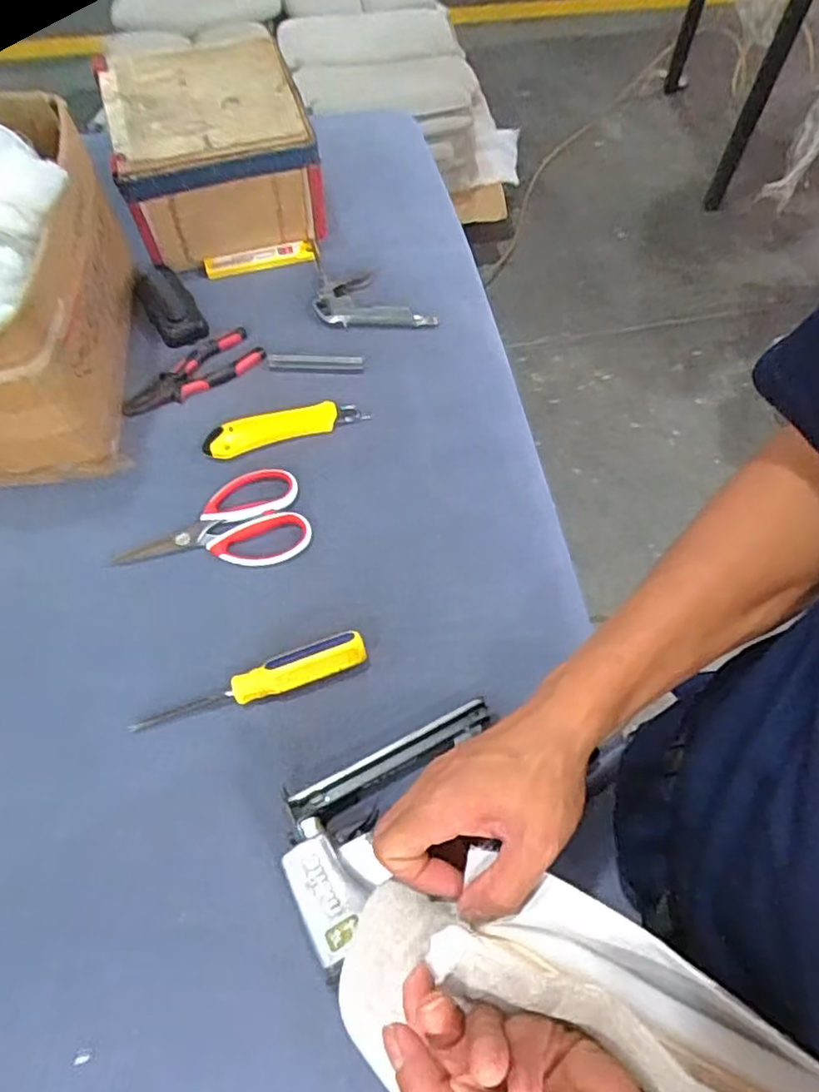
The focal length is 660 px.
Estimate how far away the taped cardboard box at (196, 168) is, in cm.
78.2
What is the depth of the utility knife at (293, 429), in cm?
68.2
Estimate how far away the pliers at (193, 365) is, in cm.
72.4
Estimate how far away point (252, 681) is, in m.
0.539
